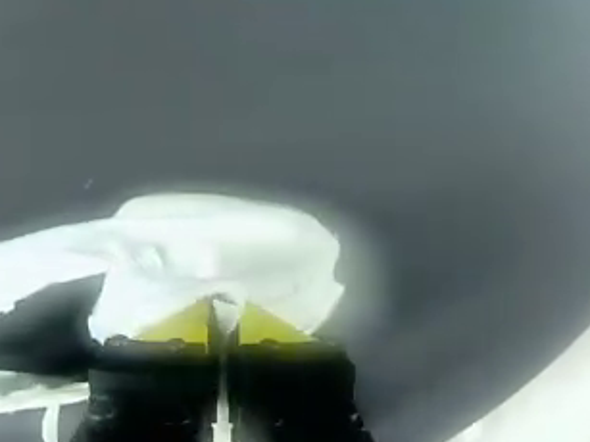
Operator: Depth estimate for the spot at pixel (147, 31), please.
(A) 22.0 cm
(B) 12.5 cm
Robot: (A)
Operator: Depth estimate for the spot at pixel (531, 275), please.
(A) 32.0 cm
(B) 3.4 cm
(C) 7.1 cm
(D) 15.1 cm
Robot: (A)
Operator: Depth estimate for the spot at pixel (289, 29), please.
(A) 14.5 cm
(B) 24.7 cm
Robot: (B)
